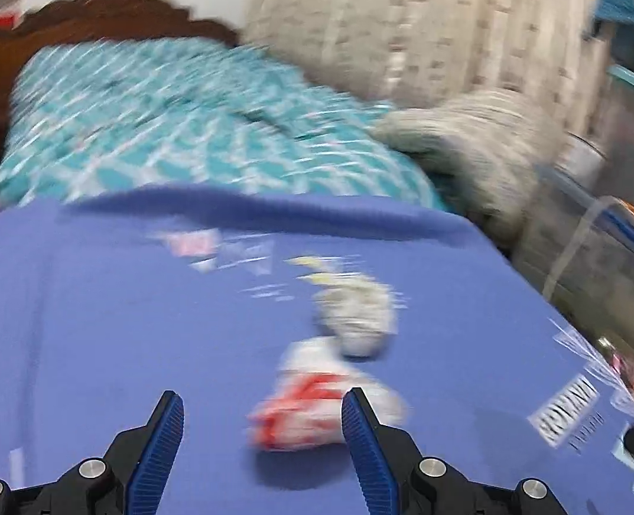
Looking at this photo, what's the depth of the spot at pixel (169, 256)? Answer in a sentence.
Answer: Along the camera's viewing axis, the spot at pixel (169, 256) is 34.6 centimeters out.
quick q: the spot at pixel (169, 263) under 48 centimeters from the cam?
Answer: Yes
whether the spot at pixel (250, 371) is farther from the viewer than the spot at pixel (515, 169)
Answer: No
what is distance between the spot at pixel (323, 508) and the spot at pixel (250, 371)
Answer in a sentence.
Answer: The spot at pixel (323, 508) and the spot at pixel (250, 371) sit about 11.0 centimeters from each other.
Which one's nearer, the spot at pixel (18, 375) or the spot at pixel (263, 350)? Answer in a sentence.
Answer: Comparing the spot at pixel (18, 375) and the spot at pixel (263, 350), the smaller distance from the camera belongs to the spot at pixel (18, 375).
Guess how far the spot at pixel (323, 508) is from the lens. Answer in a sentence.
Answer: The distance from the camera to the spot at pixel (323, 508) is 16.6 centimeters.
